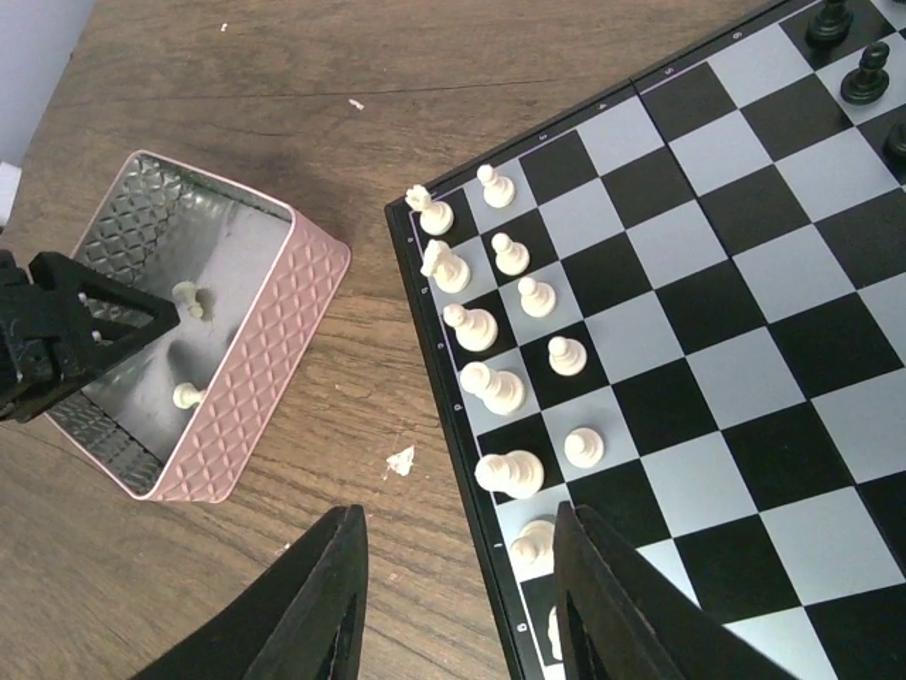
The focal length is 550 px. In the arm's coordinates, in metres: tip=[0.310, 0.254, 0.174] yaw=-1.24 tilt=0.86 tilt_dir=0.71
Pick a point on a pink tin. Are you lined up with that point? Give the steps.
Pink tin: at (269, 369)
Going straight down, the gripper lands at: (601, 537)
Error right in the picture ≈ -0.170 m
Error up in the picture ≈ 0.086 m
Picture right, in the arm's axes = (cos(yaw), sin(yaw)) = (cos(-1.24), sin(-1.24)) = (0.325, -0.946)
Picture up, in the arm's axes = (-sin(yaw), cos(yaw)) = (0.946, 0.325)
Move = error right * picture right + error up * picture up = -0.170 * (0.325, -0.946) + 0.086 * (0.946, 0.325) = (0.026, 0.189) m
Goal = tip + move = (0.310, 0.254) + (0.026, 0.189) = (0.336, 0.443) m
Length of the move = sqrt(0.026^2 + 0.189^2) = 0.191 m
Lined up (within 0.02 m)? 0.191 >= 0.02, so no
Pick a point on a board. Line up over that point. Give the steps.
Board: at (736, 353)
Going straight down, the gripper lands at: (601, 537)
Error right in the picture ≈ 0.059 m
Error up in the picture ≈ 0.068 m
Picture right, in the arm's axes = (cos(yaw), sin(yaw)) = (cos(-1.24), sin(-1.24)) = (0.325, -0.946)
Picture up, in the arm's axes = (-sin(yaw), cos(yaw)) = (0.946, 0.325)
Move = error right * picture right + error up * picture up = 0.059 * (0.325, -0.946) + 0.068 * (0.946, 0.325) = (0.084, -0.034) m
Goal = tip + move = (0.310, 0.254) + (0.084, -0.034) = (0.394, 0.220) m
Length of the move = sqrt(0.084^2 + (-0.034)^2) = 0.091 m
Lined up to begin with (within 0.02 m)? 0.091 >= 0.02, so no
